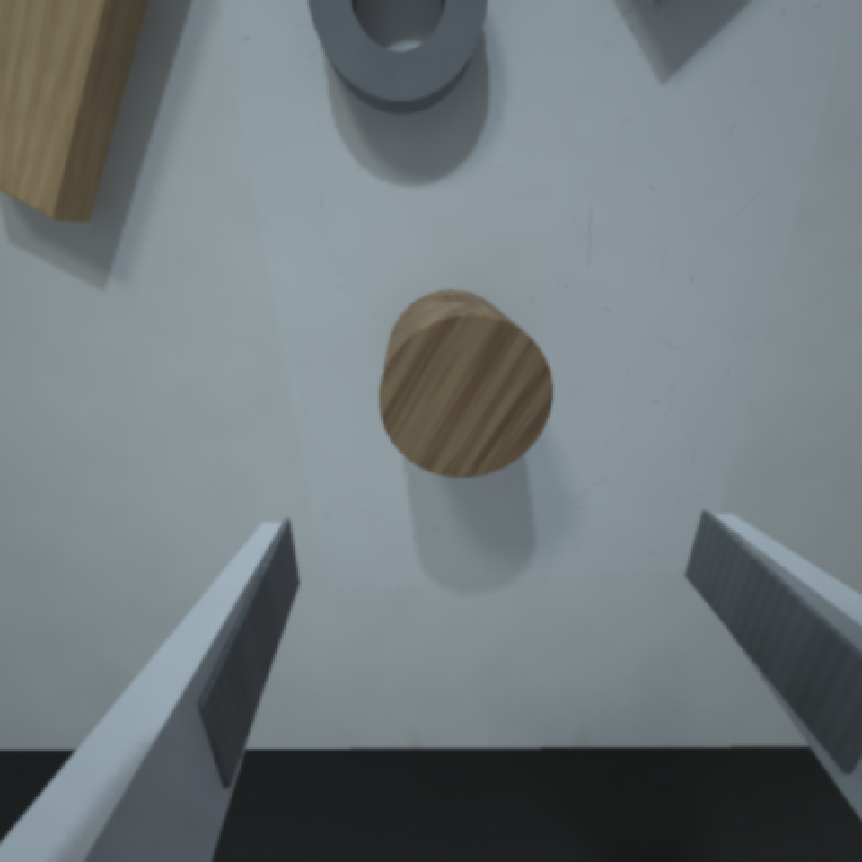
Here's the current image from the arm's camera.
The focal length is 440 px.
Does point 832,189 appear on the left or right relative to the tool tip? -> I'd say right.
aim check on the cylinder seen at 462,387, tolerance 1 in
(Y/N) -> Y.
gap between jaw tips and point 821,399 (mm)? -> It measures 240 mm.
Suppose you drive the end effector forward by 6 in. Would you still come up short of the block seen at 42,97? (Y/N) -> N.
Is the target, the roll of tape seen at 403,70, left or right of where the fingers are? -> Left, that's it.
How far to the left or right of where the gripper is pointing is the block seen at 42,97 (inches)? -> It's 6 in left.
